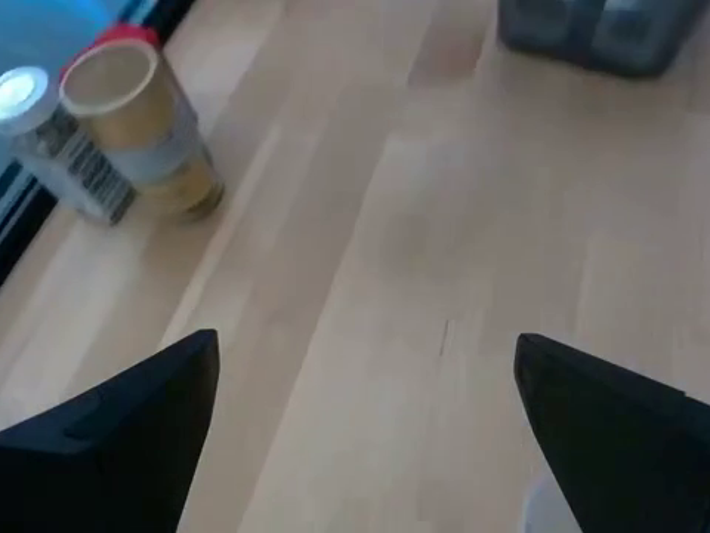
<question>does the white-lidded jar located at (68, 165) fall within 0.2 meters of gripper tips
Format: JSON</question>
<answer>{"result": false}</answer>
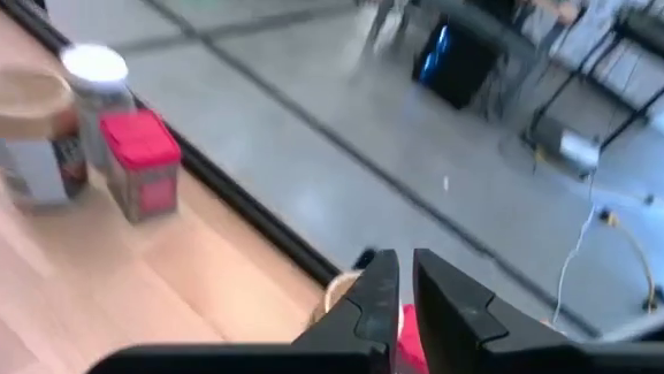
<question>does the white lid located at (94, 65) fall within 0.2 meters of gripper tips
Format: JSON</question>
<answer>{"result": false}</answer>
